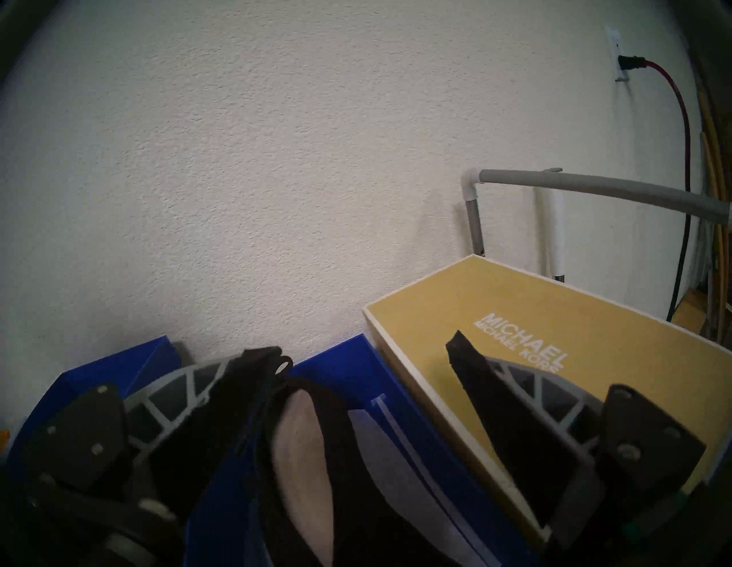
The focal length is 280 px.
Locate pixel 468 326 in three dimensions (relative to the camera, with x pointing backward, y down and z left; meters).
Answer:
(-0.206, 0.037, -0.080)

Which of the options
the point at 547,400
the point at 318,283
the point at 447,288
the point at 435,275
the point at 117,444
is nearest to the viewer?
the point at 117,444

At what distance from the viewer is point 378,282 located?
34.6cm

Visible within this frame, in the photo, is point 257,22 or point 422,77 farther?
point 422,77

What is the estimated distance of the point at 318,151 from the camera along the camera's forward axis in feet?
0.91

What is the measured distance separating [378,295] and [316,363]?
0.420ft

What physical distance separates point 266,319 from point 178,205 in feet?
0.49

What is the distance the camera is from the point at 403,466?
21.5cm

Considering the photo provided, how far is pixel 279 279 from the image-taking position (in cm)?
30.5

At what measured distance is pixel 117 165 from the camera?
22.0 cm

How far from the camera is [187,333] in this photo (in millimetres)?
290

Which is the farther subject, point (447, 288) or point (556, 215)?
point (556, 215)

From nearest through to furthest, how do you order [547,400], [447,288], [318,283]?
[547,400], [447,288], [318,283]

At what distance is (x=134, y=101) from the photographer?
207 millimetres

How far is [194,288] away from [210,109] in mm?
177

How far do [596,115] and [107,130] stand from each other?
2.193 feet

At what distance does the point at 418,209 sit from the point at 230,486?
339 millimetres

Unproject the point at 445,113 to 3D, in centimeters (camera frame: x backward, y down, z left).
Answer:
(-30.6, -19.1, -9.7)

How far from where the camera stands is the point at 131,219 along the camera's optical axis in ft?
0.78

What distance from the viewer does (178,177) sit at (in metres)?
0.24

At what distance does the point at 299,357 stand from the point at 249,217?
178 mm

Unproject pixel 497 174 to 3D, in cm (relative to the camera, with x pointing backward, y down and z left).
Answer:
(-24.7, -9.6, -12.6)
